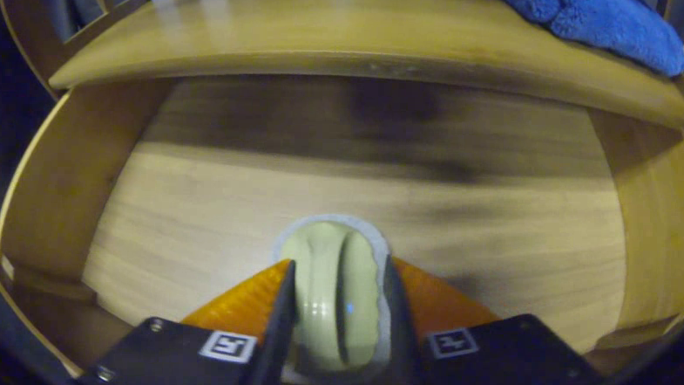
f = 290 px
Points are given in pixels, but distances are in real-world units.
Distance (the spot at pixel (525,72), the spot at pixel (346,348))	17.4 centimeters.
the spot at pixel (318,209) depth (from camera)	20.8 centimeters.
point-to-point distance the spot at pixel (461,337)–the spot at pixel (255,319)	7.1 centimeters.
